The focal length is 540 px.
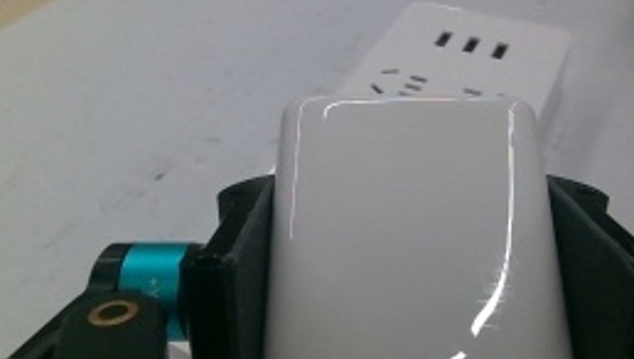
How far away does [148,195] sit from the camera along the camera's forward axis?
0.25 meters

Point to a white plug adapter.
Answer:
(409, 242)

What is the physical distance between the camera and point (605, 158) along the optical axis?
232 mm

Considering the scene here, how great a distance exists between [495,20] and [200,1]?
0.686ft

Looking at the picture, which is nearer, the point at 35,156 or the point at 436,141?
the point at 436,141

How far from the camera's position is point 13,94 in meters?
0.33

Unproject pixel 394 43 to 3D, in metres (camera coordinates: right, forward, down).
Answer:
(0.038, 0.262, -0.066)

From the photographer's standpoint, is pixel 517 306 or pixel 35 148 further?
pixel 35 148

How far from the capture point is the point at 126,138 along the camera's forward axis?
11.26 inches

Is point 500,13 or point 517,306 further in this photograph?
point 500,13

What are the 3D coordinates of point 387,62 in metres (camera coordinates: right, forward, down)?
(0.033, 0.251, -0.054)

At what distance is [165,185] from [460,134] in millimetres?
198

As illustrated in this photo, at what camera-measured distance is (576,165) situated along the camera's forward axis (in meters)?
0.23

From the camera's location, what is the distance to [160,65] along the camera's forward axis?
330 millimetres

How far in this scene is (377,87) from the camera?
0.24 m

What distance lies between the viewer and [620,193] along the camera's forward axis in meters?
0.22

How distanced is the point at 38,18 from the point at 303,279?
0.39 meters
